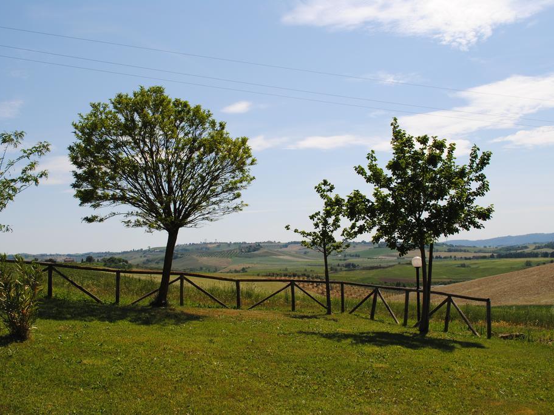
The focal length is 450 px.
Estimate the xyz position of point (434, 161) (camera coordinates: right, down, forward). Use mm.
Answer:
(6825, -1996, 19509)

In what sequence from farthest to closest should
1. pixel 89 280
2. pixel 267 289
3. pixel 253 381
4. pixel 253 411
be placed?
pixel 267 289 > pixel 89 280 > pixel 253 381 > pixel 253 411

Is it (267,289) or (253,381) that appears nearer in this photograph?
(253,381)

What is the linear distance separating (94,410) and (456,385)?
8.84 m

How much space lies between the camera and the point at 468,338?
19.9m

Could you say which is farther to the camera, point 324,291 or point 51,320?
point 324,291

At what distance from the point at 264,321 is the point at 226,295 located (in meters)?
9.35

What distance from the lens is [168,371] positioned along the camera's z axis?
11.1m

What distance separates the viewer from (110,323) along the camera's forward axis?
1687 cm

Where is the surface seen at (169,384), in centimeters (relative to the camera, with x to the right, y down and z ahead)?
(-249, 410, 1029)

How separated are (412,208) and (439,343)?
18.5ft

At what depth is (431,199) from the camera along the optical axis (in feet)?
63.3

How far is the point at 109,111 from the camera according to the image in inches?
869

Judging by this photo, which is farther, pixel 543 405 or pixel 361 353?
pixel 361 353

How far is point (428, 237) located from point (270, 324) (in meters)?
7.76

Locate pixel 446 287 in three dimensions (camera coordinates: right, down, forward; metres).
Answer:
(23.36, 11.02, 62.04)

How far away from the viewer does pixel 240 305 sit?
26.0m

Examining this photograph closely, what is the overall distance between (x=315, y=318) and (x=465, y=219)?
8.82 m

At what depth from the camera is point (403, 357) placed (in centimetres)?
1422

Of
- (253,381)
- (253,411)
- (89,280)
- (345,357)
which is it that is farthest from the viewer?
(89,280)

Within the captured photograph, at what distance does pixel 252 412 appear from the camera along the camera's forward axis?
9.23 meters

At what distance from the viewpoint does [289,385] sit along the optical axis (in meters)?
11.1

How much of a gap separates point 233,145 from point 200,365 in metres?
14.1
